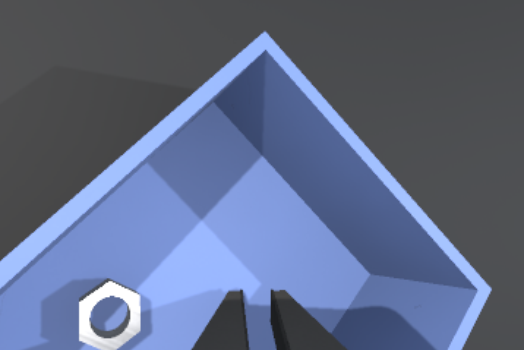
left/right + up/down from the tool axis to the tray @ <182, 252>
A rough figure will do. Slide 2 centimetres left and 1 centimetre up.
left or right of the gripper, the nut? Left.
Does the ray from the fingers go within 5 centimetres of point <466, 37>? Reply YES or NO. NO
